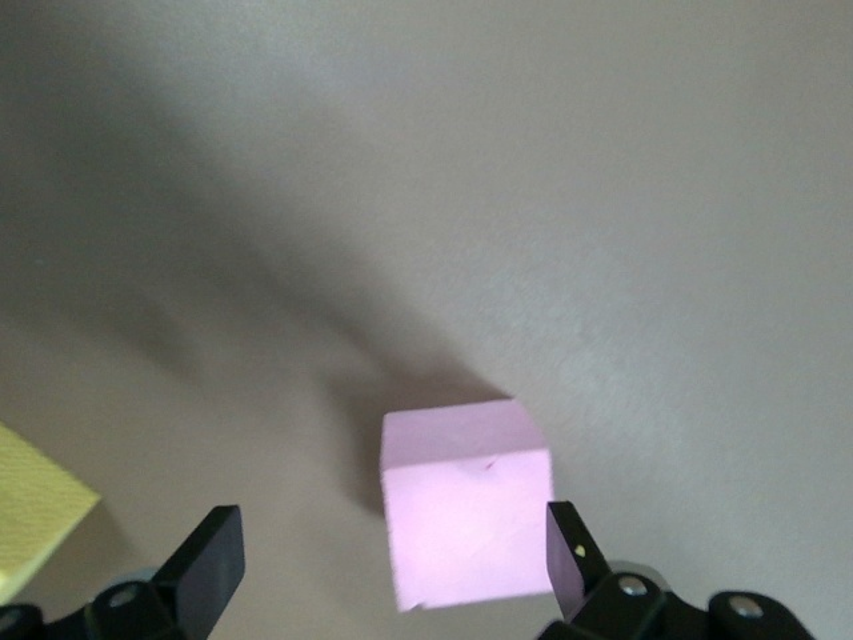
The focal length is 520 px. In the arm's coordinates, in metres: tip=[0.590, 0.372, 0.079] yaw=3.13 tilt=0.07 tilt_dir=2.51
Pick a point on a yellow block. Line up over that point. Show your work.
Yellow block: pixel (45, 500)
Going straight down, the gripper lands at: (395, 474)
Gap right in the picture ≈ -0.147 m
Gap up in the picture ≈ -0.020 m
Picture right, in the arm's axes = (cos(yaw), sin(yaw)) = (cos(3.13), sin(3.13)) = (-1.000, 0.012)
Picture up, in the arm's axes = (-sin(yaw), cos(yaw)) = (-0.012, -1.000)
Move = gap right × picture right + gap up × picture up = -0.147 × (-1.000, 0.012) + (-0.020) × (-0.012, -1.000) = (0.147, 0.018) m
New position = tip + move = (0.590, 0.372) + (0.147, 0.018) = (0.737, 0.390) m
Distance to move = √(0.147² + 0.018²) = 0.148 m
Lined up already (within 0.02 m)? 0.148 ≥ 0.02, so no
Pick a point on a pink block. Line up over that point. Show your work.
Pink block: pixel (467, 470)
Going straight down, the gripper lands at: (395, 474)
Gap right in the picture ≈ 0.026 m
Gap up in the picture ≈ 0.001 m
Picture right, in the arm's axes = (cos(yaw), sin(yaw)) = (cos(3.13), sin(3.13)) = (-1.000, 0.012)
Picture up, in the arm's axes = (-sin(yaw), cos(yaw)) = (-0.012, -1.000)
Move = gap right × picture right + gap up × picture up = 0.026 × (-1.000, 0.012) + 0.001 × (-0.012, -1.000) = (-0.026, -0.001) m
New position = tip + move = (0.590, 0.372) + (-0.026, -0.001) = (0.564, 0.371) m
Distance to move = √((-0.026)² + (-0.001)²) = 0.026 m
Lined up already (within 0.02 m)? 0.026 ≥ 0.02, so no
